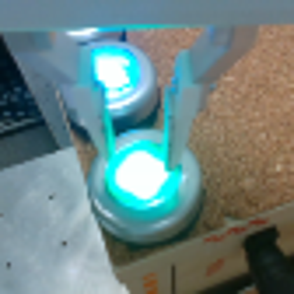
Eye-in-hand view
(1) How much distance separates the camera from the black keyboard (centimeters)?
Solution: 189.0
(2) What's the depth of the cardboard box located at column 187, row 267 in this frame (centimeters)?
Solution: 30.2
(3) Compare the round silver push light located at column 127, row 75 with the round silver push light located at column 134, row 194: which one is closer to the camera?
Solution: round silver push light located at column 134, row 194
